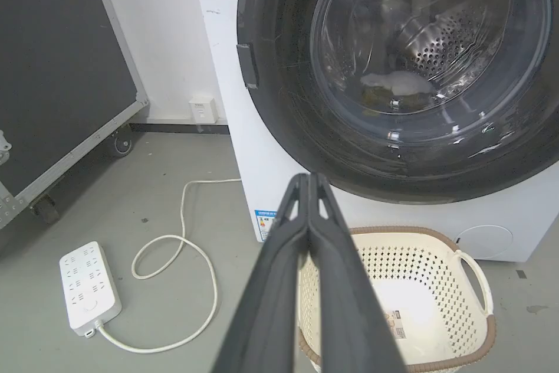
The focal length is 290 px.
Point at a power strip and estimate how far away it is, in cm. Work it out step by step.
Location: (93, 302)
Endpoints: (64, 298), (112, 282)
Size in pixels = sqrt((112 - 64)**2 + (298 - 282)**2) = 51 px
True size ~ 10.7 cm
Depth = focal length * true size / size in pixels = 290 * 10.7 / 51 = 60.8 cm
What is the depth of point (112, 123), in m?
1.012
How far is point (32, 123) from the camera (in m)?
0.726
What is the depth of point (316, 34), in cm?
41.3
